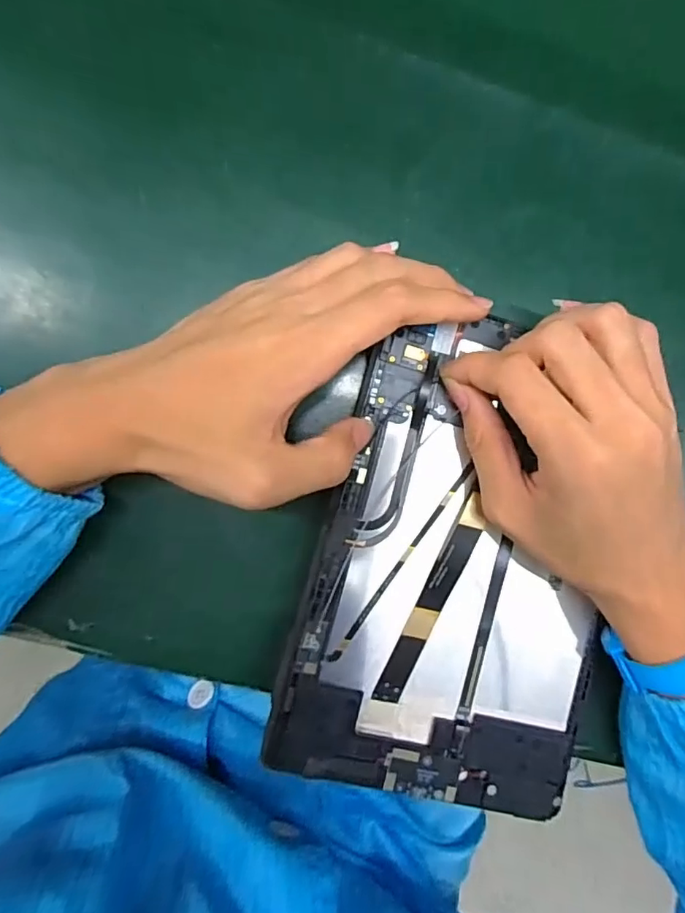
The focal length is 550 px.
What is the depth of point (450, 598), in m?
0.276
